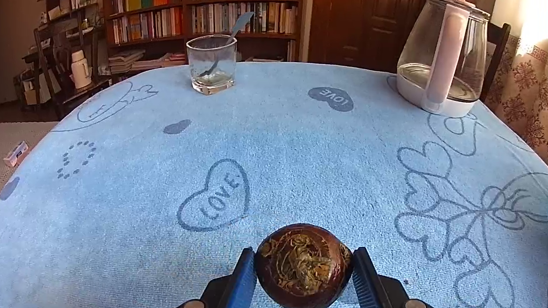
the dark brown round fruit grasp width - 40 mm
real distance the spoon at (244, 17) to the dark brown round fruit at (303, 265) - 321 mm
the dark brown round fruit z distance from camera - 107 mm
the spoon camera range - 297 mm
